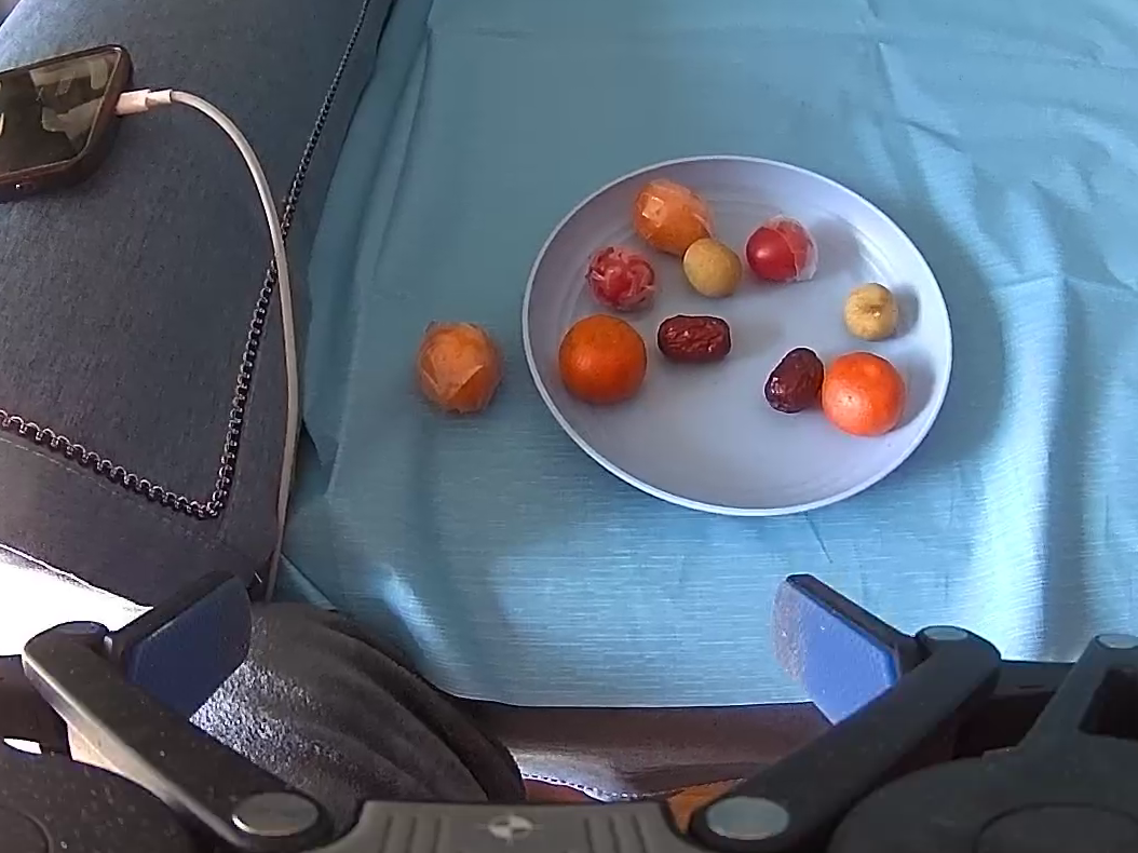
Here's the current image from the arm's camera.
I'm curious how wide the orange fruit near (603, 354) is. 0.038 metres
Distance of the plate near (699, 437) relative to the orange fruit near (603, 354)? 0.055 metres
